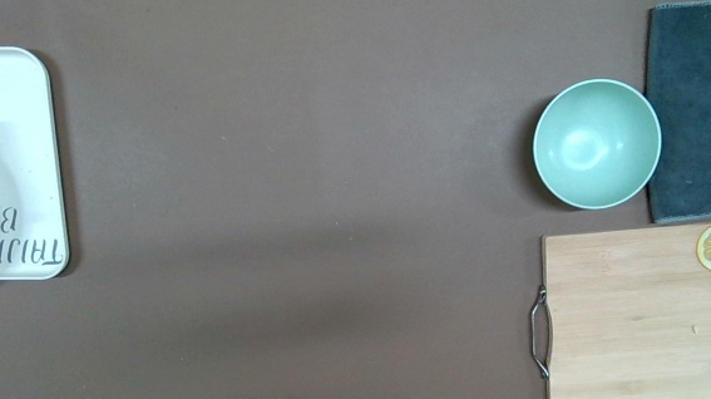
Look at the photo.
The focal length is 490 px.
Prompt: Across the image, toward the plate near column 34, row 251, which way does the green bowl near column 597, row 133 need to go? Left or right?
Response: left

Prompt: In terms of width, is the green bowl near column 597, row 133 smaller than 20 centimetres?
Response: yes

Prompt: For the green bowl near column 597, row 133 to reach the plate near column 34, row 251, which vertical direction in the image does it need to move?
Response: down

